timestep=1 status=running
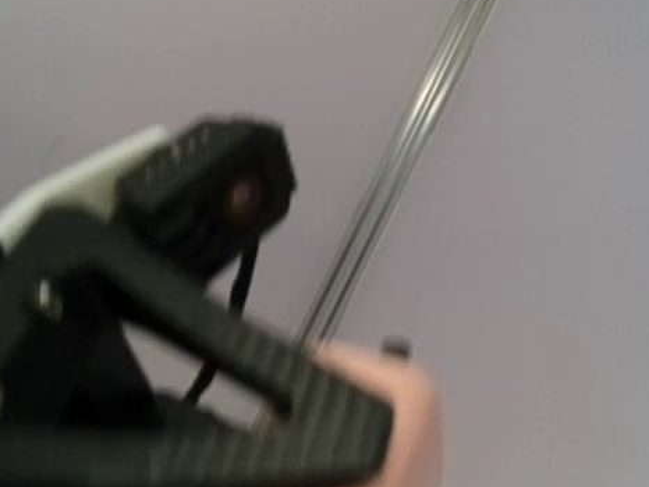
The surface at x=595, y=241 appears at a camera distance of 70.9 centimetres.
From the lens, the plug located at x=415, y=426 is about 10.9 centimetres away.
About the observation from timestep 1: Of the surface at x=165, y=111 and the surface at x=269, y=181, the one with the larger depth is the surface at x=165, y=111.
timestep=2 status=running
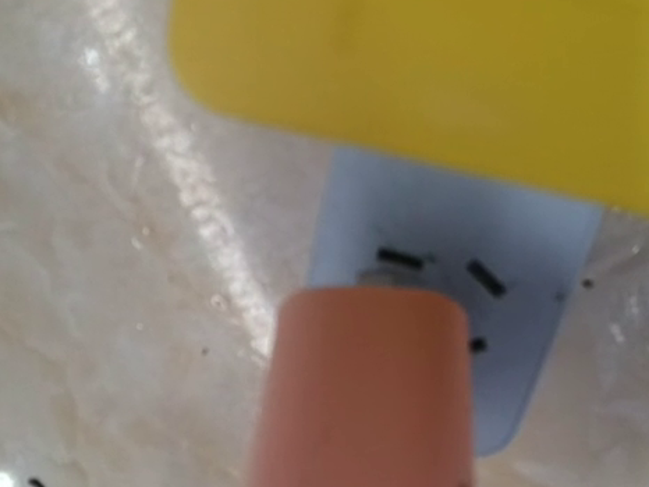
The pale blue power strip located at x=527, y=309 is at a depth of 11.5 centimetres.
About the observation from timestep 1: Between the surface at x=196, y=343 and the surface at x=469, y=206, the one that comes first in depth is the surface at x=196, y=343.
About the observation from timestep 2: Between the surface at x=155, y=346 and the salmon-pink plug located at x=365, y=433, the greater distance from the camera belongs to the surface at x=155, y=346.
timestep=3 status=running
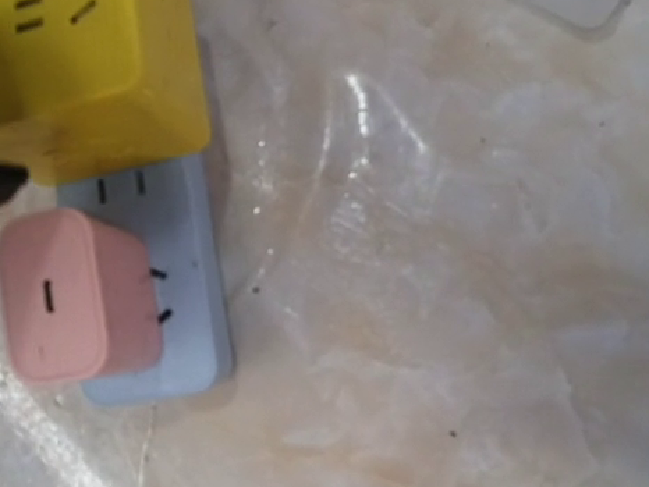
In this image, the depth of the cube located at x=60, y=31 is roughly 15.7 centimetres.
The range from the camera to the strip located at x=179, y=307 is 20.5 centimetres.
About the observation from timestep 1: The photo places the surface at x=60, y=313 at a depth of 12.1 centimetres.
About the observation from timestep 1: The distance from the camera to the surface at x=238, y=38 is 70.7 centimetres.
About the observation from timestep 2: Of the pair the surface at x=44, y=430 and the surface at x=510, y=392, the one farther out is the surface at x=44, y=430.
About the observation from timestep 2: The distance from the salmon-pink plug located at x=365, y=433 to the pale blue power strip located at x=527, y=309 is 4.7 centimetres.
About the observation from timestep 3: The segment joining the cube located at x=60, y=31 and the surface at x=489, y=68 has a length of 14.2 centimetres.
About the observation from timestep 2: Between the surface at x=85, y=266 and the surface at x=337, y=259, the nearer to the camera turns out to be the surface at x=337, y=259.
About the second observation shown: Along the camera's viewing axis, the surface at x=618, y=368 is 14.6 centimetres out.
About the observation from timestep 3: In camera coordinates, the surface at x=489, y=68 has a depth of 23.5 centimetres.
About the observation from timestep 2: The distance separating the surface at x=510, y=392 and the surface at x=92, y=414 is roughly 10.9 centimetres.
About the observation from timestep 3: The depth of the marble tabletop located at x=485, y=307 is 22.4 centimetres.
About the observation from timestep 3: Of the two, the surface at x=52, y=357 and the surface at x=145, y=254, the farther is the surface at x=145, y=254.
